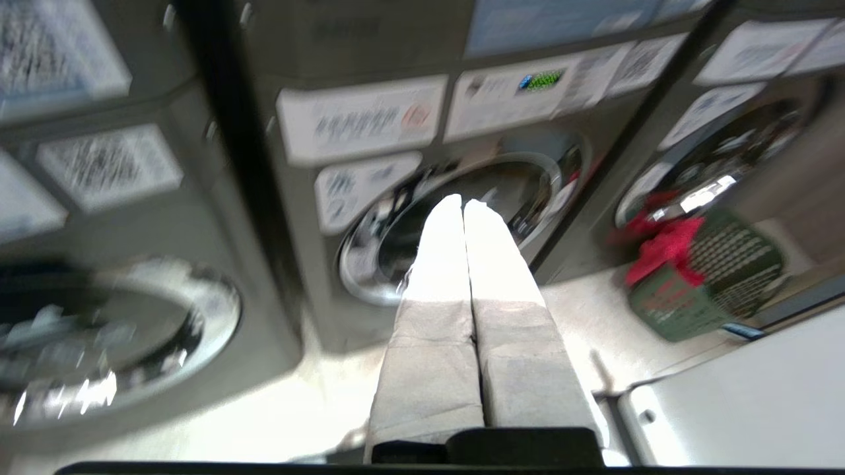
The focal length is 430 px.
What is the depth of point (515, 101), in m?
0.596
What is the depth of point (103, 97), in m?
0.381
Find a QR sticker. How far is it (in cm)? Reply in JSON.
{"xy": [113, 167], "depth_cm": 44.2}
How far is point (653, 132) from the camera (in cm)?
87.2
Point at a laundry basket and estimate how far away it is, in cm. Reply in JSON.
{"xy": [735, 256], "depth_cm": 144.4}
